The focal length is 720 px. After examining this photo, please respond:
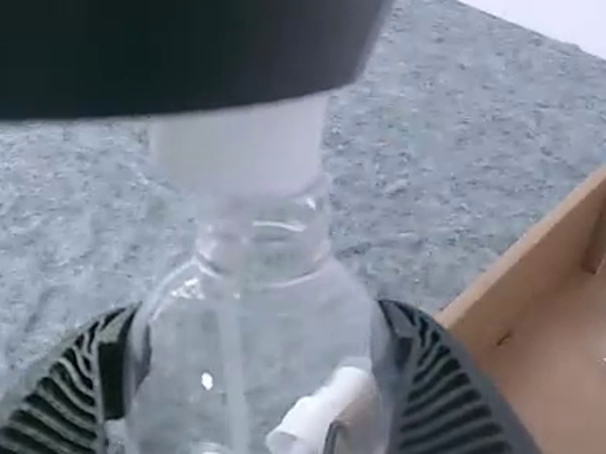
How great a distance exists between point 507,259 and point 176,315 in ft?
0.453

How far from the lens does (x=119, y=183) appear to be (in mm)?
313

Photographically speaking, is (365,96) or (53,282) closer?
(53,282)

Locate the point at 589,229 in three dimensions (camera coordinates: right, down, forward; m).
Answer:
(0.108, 0.001, 0.275)

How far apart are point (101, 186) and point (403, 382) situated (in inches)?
9.13

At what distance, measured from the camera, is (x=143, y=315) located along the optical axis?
118mm

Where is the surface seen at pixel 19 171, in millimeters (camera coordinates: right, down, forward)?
(-124, -24, 313)

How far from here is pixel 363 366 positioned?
0.390 feet

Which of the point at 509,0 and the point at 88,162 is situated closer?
the point at 88,162

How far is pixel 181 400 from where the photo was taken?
0.381ft

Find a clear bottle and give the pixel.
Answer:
(247, 317)

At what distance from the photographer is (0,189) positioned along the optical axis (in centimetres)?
30.5

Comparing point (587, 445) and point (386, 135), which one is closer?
point (587, 445)

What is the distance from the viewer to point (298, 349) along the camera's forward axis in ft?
0.379

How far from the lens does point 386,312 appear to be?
0.407 feet

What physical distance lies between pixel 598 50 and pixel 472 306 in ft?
0.921

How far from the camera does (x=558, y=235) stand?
24.8 centimetres

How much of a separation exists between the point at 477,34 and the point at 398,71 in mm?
72
